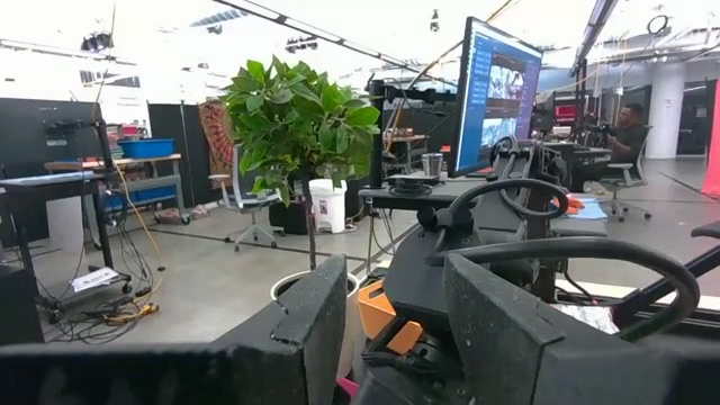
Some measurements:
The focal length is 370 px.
**Question:** Estimate depth: the surface at (x=485, y=322). Give it in m. Digits only.
**Answer:** 0.08

**Question:** Estimate depth: the surface at (x=59, y=73). Give it in m. Digits only.
**Answer:** 4.23

**Question:** Estimate depth: the surface at (x=237, y=309). Give it in m. Digits only.
**Answer:** 2.54

